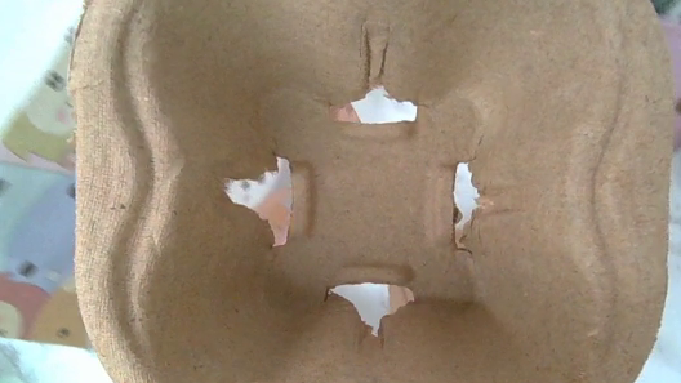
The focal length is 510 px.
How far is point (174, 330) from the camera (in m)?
0.092
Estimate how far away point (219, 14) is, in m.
0.096
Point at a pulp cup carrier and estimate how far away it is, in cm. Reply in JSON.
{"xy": [366, 178], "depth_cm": 12.8}
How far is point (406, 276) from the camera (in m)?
0.130
